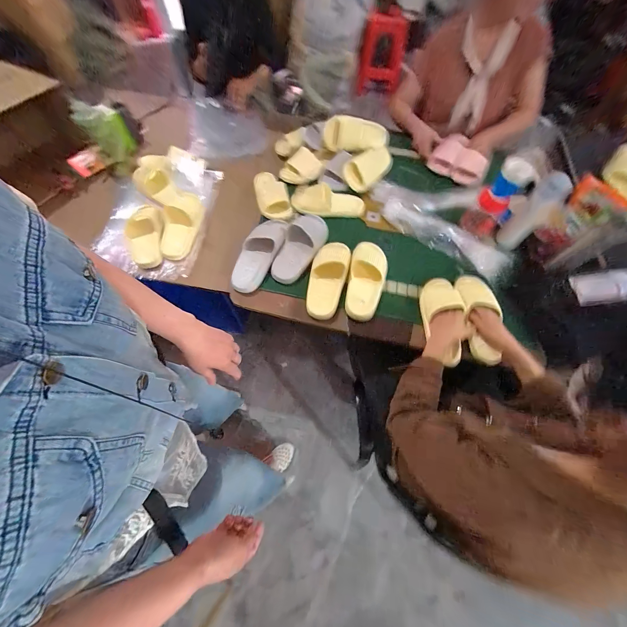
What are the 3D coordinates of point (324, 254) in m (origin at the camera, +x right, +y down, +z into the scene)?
(0.031, -0.172, 0.788)

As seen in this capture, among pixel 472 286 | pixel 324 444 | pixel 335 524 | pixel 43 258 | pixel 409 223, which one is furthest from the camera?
pixel 324 444

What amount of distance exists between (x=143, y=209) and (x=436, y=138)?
1.099 m

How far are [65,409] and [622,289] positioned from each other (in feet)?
1.927

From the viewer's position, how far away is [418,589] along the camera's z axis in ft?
3.291

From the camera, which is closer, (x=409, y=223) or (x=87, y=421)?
(x=87, y=421)

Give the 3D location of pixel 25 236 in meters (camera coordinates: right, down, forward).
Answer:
(-0.227, -0.060, 0.211)

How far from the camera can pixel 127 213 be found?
2.934ft

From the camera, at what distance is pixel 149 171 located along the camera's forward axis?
1005 mm

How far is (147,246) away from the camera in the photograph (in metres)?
0.834

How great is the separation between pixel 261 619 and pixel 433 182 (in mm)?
1752

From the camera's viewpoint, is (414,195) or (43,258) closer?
(43,258)

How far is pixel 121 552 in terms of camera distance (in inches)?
13.78

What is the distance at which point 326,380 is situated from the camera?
1325 millimetres

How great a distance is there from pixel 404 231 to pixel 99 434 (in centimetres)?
90.3

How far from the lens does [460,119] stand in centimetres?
104.2

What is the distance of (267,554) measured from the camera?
41.17 inches

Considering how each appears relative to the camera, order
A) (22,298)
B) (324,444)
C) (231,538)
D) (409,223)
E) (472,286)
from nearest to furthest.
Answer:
1. (22,298)
2. (231,538)
3. (472,286)
4. (409,223)
5. (324,444)

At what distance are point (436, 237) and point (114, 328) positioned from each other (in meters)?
0.871

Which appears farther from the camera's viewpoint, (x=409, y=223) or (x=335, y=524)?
(x=335, y=524)

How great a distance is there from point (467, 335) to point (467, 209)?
1.485 ft

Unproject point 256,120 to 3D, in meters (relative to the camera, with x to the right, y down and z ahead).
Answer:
(-0.272, -0.930, 1.289)

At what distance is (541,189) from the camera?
694 mm
